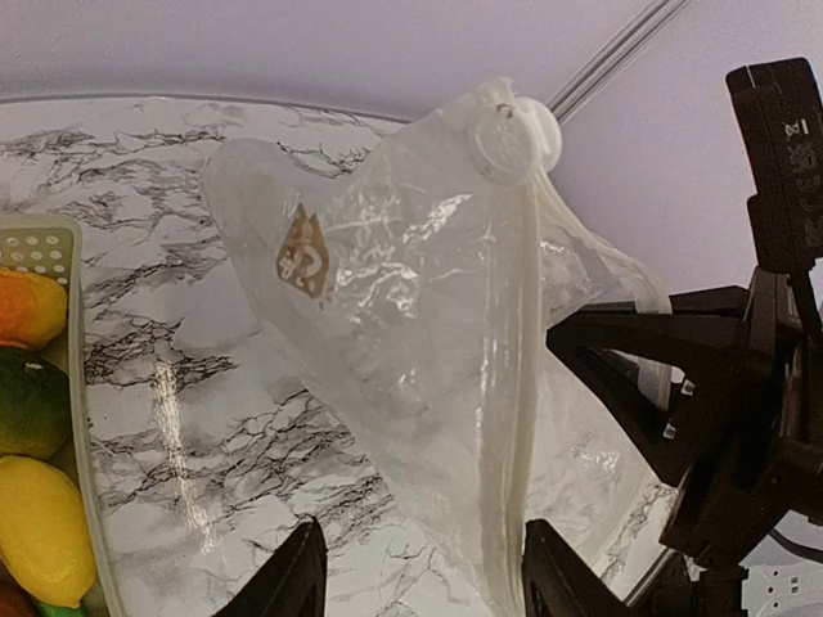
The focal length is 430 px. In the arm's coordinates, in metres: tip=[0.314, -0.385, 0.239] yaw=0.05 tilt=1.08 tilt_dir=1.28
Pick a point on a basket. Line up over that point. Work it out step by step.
Basket: pixel (62, 251)
Spot straight below the gripper: (253, 542)
Error right in the picture: about -0.175 m
Error up in the picture: about 0.151 m
Picture right, in the arm's axes = (cos(yaw), sin(yaw)) = (cos(0.05), sin(0.05)) = (0.999, 0.050)
Picture up, in the arm's axes = (-sin(yaw), cos(yaw)) = (-0.050, 0.999)
Move = error right * picture right + error up * picture up = -0.175 * (0.999, 0.050) + 0.151 * (-0.050, 0.999) = (-0.182, 0.142) m
New position = tip + move = (0.314, -0.385) + (-0.182, 0.142) = (0.132, -0.243) m
Length of the move = sqrt((-0.182)^2 + 0.142^2) = 0.231 m
Lined up already (within 0.02 m)? 0.231 >= 0.02, so no
